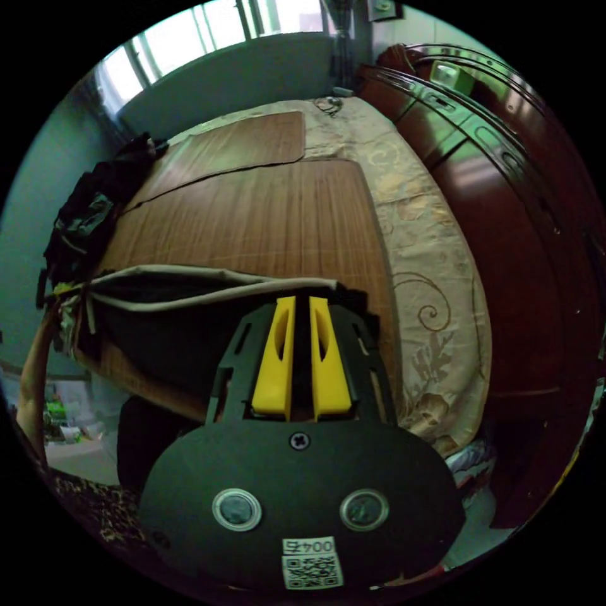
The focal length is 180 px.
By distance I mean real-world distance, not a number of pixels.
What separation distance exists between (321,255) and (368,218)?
17.3 centimetres

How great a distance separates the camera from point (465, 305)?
277 mm

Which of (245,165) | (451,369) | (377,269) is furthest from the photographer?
(245,165)

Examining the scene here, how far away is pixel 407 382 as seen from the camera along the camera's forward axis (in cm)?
30.5

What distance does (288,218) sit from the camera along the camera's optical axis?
430 millimetres

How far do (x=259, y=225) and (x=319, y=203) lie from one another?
173 mm

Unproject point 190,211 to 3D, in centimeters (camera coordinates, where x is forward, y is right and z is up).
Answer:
(47.0, -38.6, 32.8)

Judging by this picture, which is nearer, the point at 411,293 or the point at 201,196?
the point at 411,293

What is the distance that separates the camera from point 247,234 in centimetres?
42.6

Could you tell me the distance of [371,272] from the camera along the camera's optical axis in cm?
37.6

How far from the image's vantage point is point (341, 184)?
0.449m

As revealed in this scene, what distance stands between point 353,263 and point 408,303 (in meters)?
0.150

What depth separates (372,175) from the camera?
440 millimetres

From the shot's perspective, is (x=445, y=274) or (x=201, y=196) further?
(x=201, y=196)

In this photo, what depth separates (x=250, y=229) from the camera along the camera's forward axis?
429 millimetres

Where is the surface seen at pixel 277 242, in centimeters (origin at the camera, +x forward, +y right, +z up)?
(41.3, -6.9, 16.3)

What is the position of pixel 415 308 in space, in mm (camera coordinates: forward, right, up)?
(336, 234, 1)

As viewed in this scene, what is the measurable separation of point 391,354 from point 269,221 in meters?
0.431

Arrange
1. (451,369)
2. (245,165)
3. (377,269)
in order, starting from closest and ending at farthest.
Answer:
(451,369) → (377,269) → (245,165)

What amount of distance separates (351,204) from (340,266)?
0.653ft

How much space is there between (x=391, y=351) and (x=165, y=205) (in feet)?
2.954

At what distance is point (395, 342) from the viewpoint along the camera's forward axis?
1.085 ft

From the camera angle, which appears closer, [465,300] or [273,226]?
[465,300]
